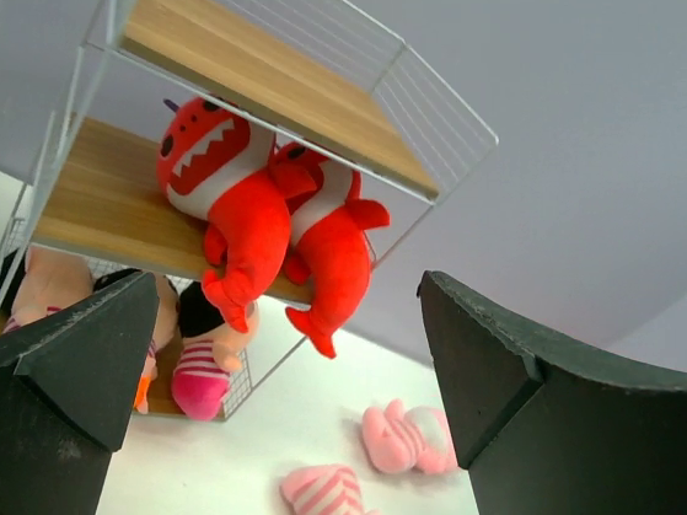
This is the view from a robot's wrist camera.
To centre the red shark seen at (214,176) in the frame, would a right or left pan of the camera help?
Left

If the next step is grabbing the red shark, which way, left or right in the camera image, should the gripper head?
Left

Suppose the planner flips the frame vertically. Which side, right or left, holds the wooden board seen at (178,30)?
Left

